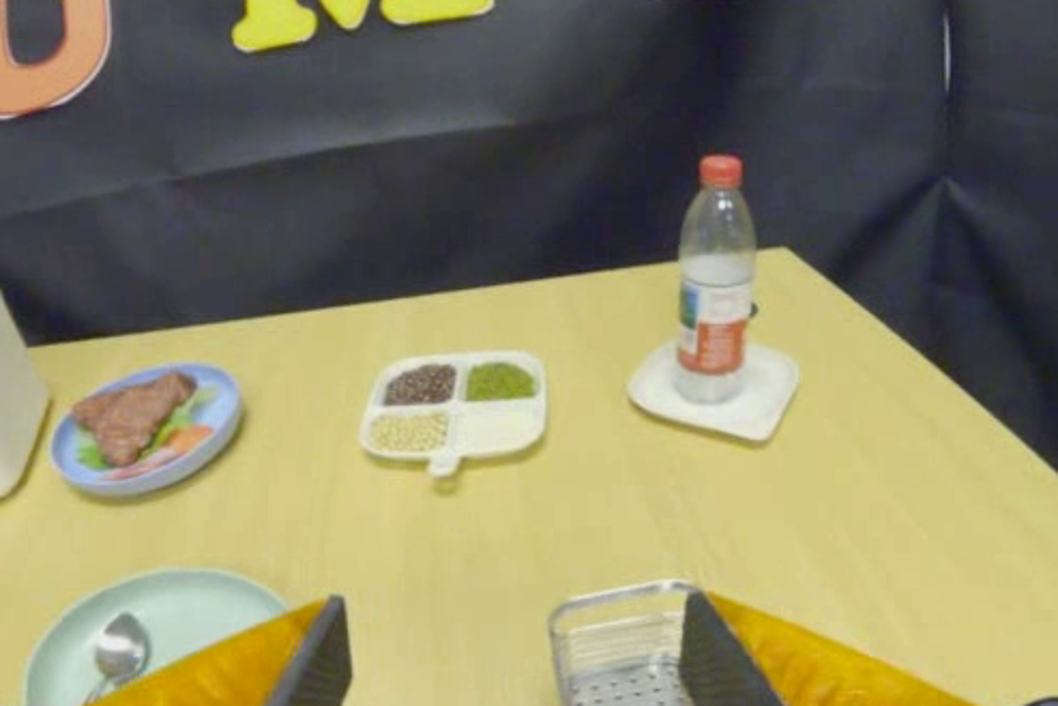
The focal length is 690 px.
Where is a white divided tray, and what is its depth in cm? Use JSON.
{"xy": [453, 406], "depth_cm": 58.3}
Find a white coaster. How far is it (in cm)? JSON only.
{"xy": [717, 393], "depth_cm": 56.2}
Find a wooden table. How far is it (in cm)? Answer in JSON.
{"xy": [853, 509], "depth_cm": 43.3}
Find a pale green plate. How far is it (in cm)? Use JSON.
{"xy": [187, 608], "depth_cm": 37.6}
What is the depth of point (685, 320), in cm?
55.0
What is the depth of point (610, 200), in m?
0.983
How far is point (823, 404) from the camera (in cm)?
55.9
